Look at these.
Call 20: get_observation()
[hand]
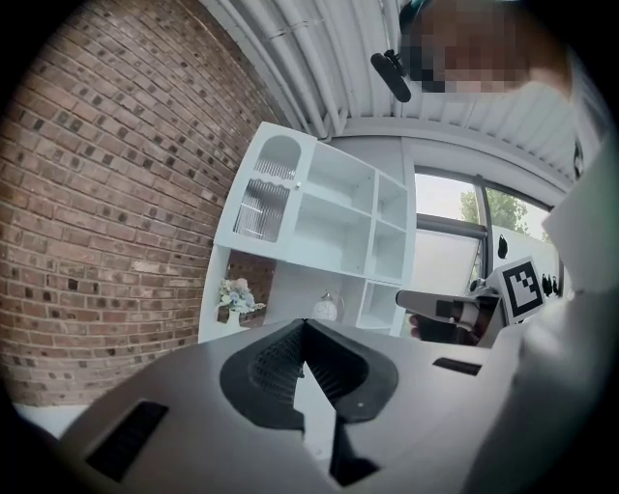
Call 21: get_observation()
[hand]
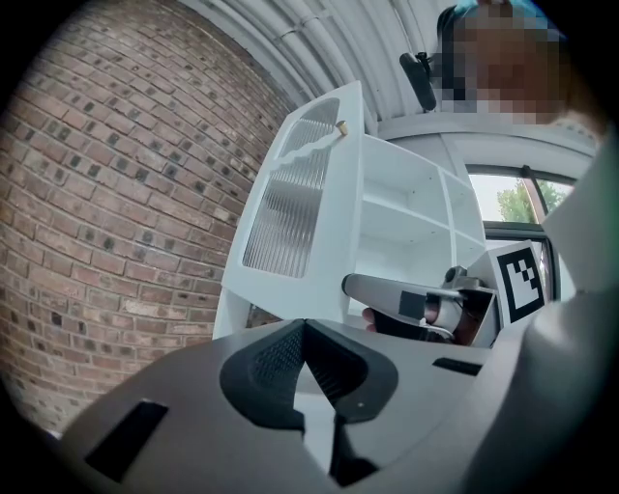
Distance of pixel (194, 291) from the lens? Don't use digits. four hundred forty-eight millimetres
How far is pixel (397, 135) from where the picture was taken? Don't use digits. one thousand twenty-four millimetres
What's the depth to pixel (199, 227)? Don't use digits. four hundred sixty-five millimetres
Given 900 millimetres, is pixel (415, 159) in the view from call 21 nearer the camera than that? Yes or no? yes
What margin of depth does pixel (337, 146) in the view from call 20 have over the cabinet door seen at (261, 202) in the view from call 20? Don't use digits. eight hundred ten millimetres
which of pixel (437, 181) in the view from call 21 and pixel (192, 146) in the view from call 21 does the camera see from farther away pixel (437, 181) in the view from call 21
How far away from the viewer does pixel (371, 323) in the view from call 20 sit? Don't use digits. seven hundred ten millimetres
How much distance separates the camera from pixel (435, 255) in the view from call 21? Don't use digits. four hundred sixty-two millimetres
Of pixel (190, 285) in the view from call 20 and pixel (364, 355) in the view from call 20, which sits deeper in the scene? pixel (190, 285) in the view from call 20
